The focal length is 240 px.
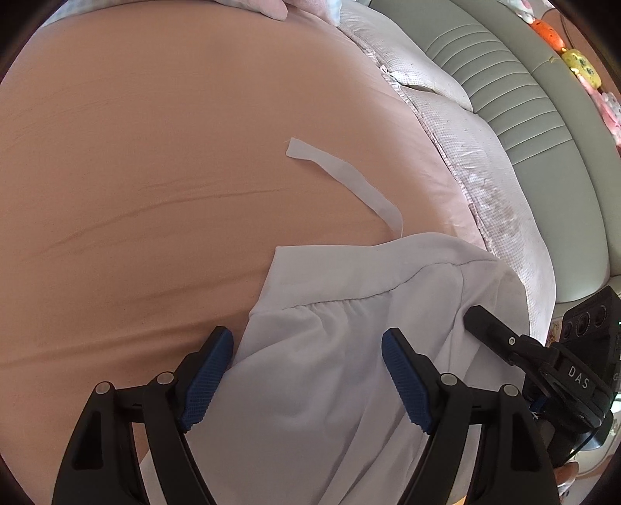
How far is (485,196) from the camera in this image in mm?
329

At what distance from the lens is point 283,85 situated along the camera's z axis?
0.185 m

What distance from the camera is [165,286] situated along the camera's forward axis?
0.332 ft

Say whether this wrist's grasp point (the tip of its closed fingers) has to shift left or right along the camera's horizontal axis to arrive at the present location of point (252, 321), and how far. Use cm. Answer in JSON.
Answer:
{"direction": "left", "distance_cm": 2.8}

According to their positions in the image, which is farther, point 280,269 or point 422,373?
point 280,269

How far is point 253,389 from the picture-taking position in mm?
102

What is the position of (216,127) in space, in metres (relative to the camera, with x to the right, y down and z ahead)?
(-0.063, -0.096, 0.138)

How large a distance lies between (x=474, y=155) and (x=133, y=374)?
0.565 meters

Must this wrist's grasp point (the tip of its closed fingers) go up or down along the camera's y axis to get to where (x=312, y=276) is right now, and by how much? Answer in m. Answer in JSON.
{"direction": "up", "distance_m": 0.029}

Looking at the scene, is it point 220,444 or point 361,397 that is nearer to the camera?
point 220,444

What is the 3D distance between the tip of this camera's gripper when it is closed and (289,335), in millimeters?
15

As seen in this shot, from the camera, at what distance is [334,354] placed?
0.397ft

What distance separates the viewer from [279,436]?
0.100 metres

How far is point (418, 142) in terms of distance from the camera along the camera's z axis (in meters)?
0.305

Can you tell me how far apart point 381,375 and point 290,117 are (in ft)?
0.672

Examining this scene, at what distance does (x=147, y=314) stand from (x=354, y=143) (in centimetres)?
22.1

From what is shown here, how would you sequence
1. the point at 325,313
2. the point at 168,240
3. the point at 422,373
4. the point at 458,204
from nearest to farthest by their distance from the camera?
the point at 422,373, the point at 168,240, the point at 325,313, the point at 458,204

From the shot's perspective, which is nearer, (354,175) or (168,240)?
(168,240)

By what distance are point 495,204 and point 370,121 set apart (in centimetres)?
28.5

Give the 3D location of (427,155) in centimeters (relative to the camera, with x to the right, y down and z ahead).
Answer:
(18.4, -16.9, 30.7)

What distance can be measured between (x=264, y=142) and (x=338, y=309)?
124 millimetres

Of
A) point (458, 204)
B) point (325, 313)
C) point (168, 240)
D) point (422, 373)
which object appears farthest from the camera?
point (458, 204)

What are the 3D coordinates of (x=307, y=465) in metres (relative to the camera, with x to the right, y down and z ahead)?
(0.000, 0.112, 0.100)

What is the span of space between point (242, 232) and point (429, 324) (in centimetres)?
12.0

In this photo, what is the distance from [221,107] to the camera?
14.4 cm

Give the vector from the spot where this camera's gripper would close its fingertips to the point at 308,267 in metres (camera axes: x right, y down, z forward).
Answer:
(0.001, -0.034, 0.011)

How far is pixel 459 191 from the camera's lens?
1.117 ft
